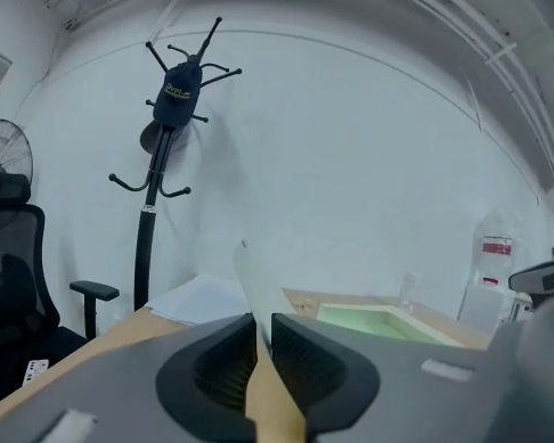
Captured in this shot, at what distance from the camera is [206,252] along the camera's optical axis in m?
0.632

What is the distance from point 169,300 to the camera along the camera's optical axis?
0.353m

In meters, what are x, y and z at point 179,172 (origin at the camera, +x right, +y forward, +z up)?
(-0.397, 0.639, 0.209)

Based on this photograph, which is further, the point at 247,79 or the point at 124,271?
the point at 247,79

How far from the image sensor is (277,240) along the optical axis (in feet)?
2.169

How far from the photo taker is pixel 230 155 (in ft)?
2.175

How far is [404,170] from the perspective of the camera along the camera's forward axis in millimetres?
735

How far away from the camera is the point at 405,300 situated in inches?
19.86

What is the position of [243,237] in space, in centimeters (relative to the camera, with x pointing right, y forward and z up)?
(-12.9, 65.0, -6.1)

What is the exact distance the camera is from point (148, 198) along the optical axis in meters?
0.449

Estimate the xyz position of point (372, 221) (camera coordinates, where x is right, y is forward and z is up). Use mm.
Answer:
(412, 703, 5)

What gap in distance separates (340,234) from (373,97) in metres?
0.747

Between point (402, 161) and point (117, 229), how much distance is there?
1.374 m

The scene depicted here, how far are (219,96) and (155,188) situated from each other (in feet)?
1.744

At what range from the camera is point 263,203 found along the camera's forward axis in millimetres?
664

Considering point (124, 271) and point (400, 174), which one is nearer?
point (124, 271)

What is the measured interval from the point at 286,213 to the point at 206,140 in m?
0.451

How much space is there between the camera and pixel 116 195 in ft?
1.969

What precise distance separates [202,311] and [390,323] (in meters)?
0.474

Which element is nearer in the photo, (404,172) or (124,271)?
(124,271)

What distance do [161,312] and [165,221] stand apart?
43.7 centimetres
